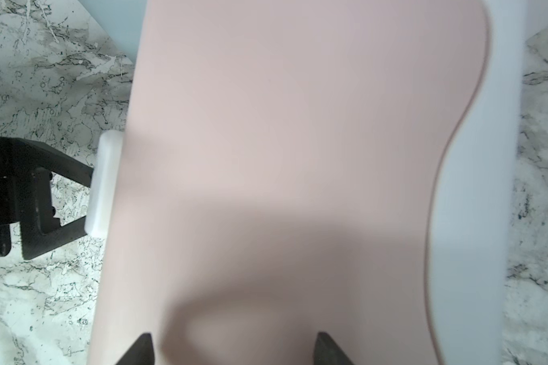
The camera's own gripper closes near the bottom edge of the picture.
how far sideways is the pink kit near (275, 133) from the tool tip
Give it in millimetres. No need to be exact. -> That's 15 mm right.
how far forward must the claw go to be level with the pink kit near (275, 133)
Give it in millimetres. No need to be exact. -> Close to 42 mm.
how far up or down should you move the gripper, in its own frame, to line up on the pink kit near (275, 133)? Give it in millimetres. No need to be exact. -> A correction of 62 mm up.
